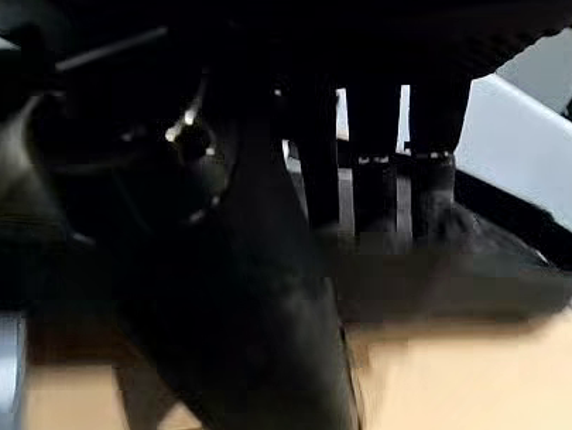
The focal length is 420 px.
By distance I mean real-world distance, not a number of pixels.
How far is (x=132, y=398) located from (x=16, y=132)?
9.4cm

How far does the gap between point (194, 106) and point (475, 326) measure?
0.150m

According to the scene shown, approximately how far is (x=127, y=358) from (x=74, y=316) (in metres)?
0.027

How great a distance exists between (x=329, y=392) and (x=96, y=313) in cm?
6.0

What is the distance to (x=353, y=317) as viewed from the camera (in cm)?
12.6

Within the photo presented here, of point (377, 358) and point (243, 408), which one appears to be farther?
point (377, 358)

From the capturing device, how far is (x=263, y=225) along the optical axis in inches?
2.60

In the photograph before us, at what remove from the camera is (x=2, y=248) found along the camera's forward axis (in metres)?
0.102

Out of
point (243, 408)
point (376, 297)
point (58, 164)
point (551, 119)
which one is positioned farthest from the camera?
point (551, 119)

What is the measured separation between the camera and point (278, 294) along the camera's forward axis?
7.0 centimetres

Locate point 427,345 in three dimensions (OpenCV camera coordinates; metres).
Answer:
(0.053, 0.049, 0.152)

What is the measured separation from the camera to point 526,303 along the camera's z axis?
0.540 ft

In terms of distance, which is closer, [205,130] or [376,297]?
[205,130]

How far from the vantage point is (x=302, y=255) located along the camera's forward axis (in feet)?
0.236

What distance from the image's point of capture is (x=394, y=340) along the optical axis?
150 mm

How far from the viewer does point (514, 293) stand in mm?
158

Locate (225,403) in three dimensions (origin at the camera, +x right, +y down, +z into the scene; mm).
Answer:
(-11, 34, 77)

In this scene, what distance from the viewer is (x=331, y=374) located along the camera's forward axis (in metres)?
0.083

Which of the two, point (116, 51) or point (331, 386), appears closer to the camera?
point (116, 51)

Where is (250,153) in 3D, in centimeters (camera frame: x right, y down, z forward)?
(-0.5, -0.9, 6.4)

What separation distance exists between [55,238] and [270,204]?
55 mm

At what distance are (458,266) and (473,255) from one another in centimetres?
1.0

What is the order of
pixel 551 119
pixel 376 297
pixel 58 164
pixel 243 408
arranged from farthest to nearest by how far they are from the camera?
pixel 551 119
pixel 376 297
pixel 243 408
pixel 58 164
